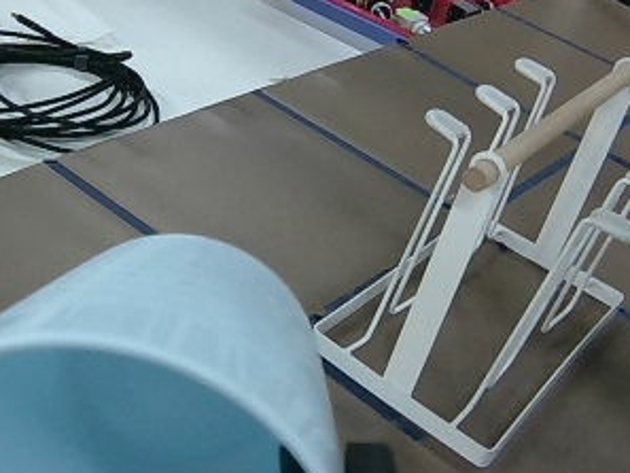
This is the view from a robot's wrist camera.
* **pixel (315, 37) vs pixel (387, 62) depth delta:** 195 mm
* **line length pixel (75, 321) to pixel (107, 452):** 80 mm
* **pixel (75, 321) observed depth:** 142 mm
